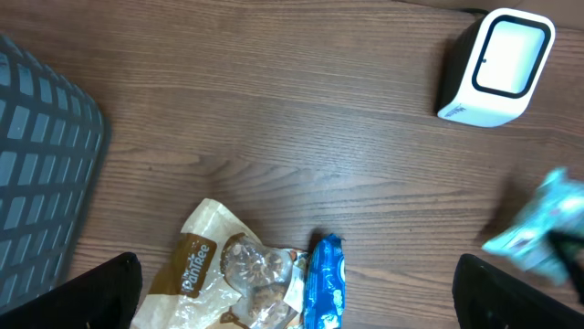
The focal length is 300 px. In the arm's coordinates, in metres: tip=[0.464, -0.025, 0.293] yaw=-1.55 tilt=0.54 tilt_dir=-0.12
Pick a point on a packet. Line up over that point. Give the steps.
Packet: at (228, 286)
Going straight down, the gripper lands at: (273, 208)
Error right in the image ≈ -0.053 m
Error up in the image ≈ -0.090 m
Image right, in the arm's axes = (cos(yaw), sin(yaw)) = (cos(-1.55), sin(-1.55)) = (0.021, -1.000)
Image up, in the arm's axes = (-sin(yaw), cos(yaw)) = (1.000, 0.021)
Move = error right * image right + error up * image up = -0.053 * (0.021, -1.000) + (-0.090) * (1.000, 0.021) = (-0.091, 0.051) m
New position = tip + move = (0.464, -0.025) + (-0.091, 0.051) = (0.373, 0.026) m
Distance to move = sqrt((-0.091)^2 + 0.051^2) = 0.104 m
Lined up already (within 0.02 m)? 0.104 >= 0.02, so no
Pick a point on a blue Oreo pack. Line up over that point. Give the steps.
Blue Oreo pack: at (325, 280)
Going straight down, the gripper lands at: (273, 208)
Error right in the image ≈ 0.061 m
Error up in the image ≈ -0.081 m
Image right, in the arm's axes = (cos(yaw), sin(yaw)) = (cos(-1.55), sin(-1.55)) = (0.021, -1.000)
Image up, in the arm's axes = (-sin(yaw), cos(yaw)) = (1.000, 0.021)
Move = error right * image right + error up * image up = 0.061 * (0.021, -1.000) + (-0.081) * (1.000, 0.021) = (-0.080, -0.063) m
New position = tip + move = (0.464, -0.025) + (-0.080, -0.063) = (0.384, -0.088) m
Distance to move = sqrt((-0.080)^2 + (-0.063)^2) = 0.102 m
Lined up already (within 0.02 m)? 0.102 >= 0.02, so no
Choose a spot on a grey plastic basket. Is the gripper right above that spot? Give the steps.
Grey plastic basket: at (53, 124)
Going straight down, the gripper lands at: (273, 208)
Error right in the image ≈ -0.205 m
Error up in the image ≈ 0.082 m
Image right, in the arm's axes = (cos(yaw), sin(yaw)) = (cos(-1.55), sin(-1.55)) = (0.021, -1.000)
Image up, in the arm's axes = (-sin(yaw), cos(yaw)) = (1.000, 0.021)
Move = error right * image right + error up * image up = -0.205 * (0.021, -1.000) + 0.082 * (1.000, 0.021) = (0.078, 0.207) m
New position = tip + move = (0.464, -0.025) + (0.078, 0.207) = (0.542, 0.182) m
Distance to move = sqrt(0.078^2 + 0.207^2) = 0.221 m
Lined up (within 0.02 m)? 0.221 >= 0.02, so no
